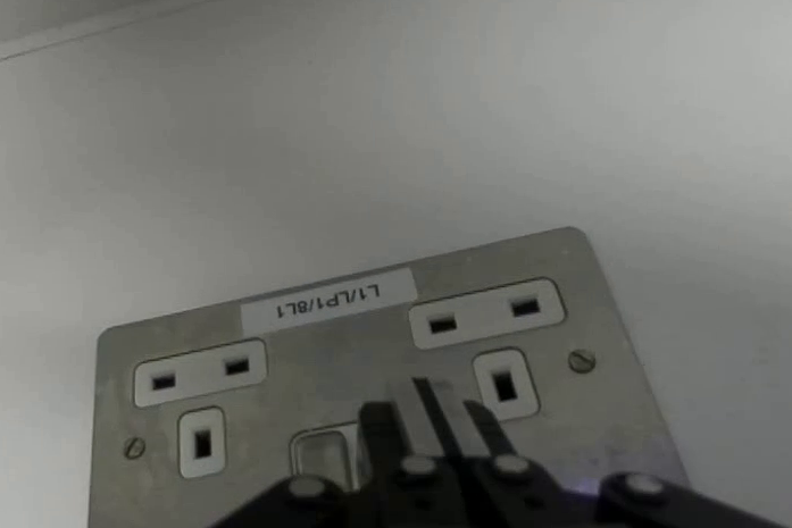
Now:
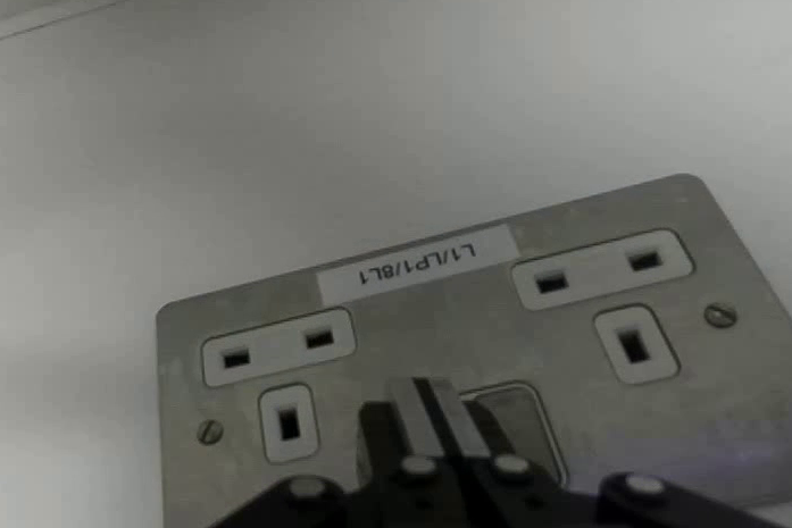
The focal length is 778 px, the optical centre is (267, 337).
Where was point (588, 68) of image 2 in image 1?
[501, 120]
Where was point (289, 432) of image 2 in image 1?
[202, 451]
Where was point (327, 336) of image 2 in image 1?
[244, 364]
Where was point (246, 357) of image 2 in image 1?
[172, 380]
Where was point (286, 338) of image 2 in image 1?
[209, 365]
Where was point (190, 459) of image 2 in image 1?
[115, 471]
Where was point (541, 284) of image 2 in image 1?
[433, 325]
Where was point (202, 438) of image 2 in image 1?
[127, 453]
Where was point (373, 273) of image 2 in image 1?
[289, 307]
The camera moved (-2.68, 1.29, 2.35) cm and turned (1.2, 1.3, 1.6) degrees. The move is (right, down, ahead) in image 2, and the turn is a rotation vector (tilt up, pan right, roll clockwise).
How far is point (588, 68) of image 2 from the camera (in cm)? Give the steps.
Match in image 1: (501, 120)
Lens distortion: small
With the camera's turn undone = (501, 120) rotated by (-1.2, -1.3, -1.6) degrees = (475, 133)
Disparity in x = 475 - 588 = -113 px
Pixels from centre = 475 - 267 = 208 px
Depth = (focal length · move right - pixels from centre · move ahead) / disparity = (778 · (-2.68) - 208 · 2.35) / (-113) = (-2085.04 - 488.8) / (-113) = -2573.84 / (-113) = 22.8 cm
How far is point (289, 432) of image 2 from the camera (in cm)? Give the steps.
Match in image 1: (202, 451)
Lens distortion: small
With the camera's turn undone = (202, 451) rotated by (-1.2, -1.3, -1.6) degrees = (187, 470)
Disparity in x = 187 - 289 = -102 px
Pixels from centre = 187 - 267 = -80 px
Depth = (focal length · move right - pixels from centre · move ahead) / disparity = (778 · (-2.68) - (-80) · 2.35) / (-102) = (-2085.04 - (-188)) / (-102) = -1897.04 / (-102) = 18.6 cm
